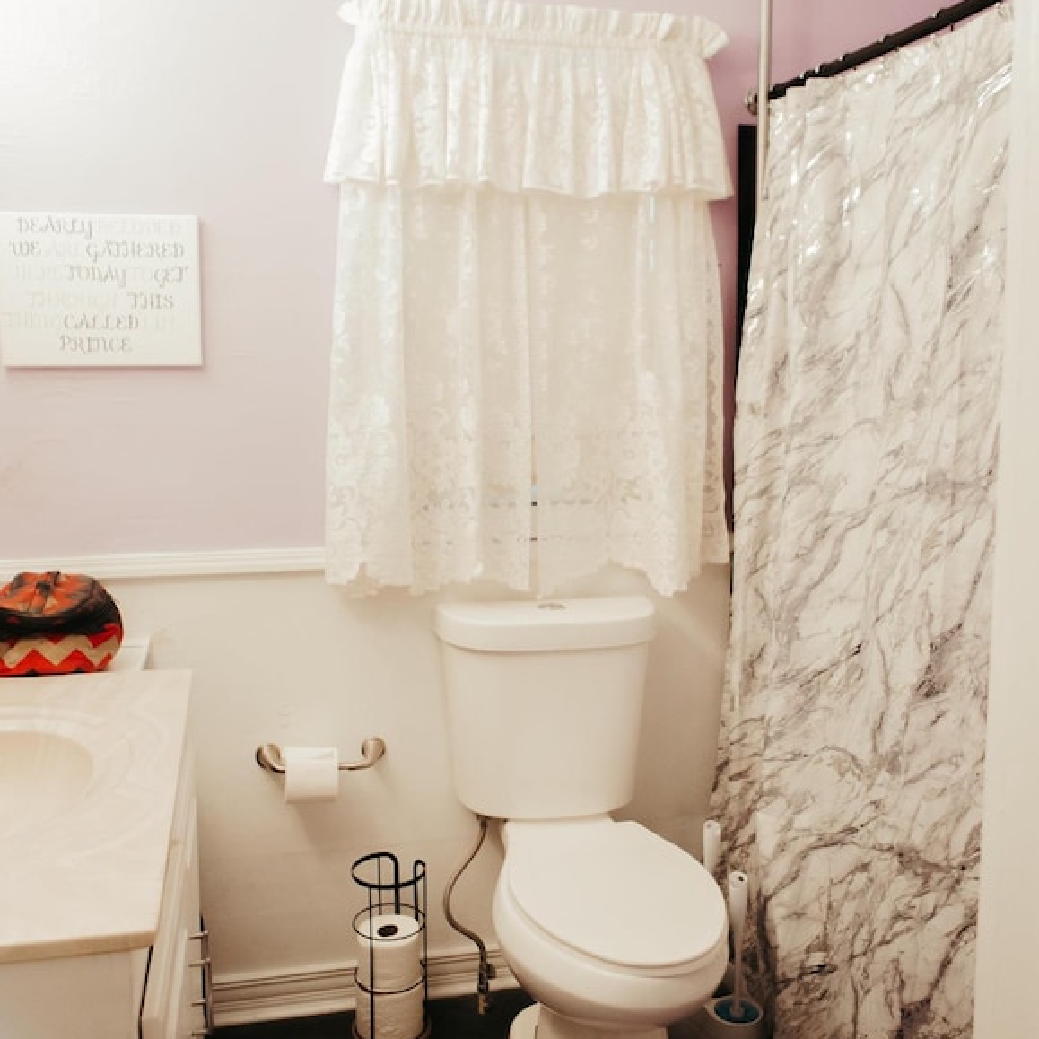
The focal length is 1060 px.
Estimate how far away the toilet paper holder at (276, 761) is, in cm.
210.4
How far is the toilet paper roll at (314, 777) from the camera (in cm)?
202.0
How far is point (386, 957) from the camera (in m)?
2.029
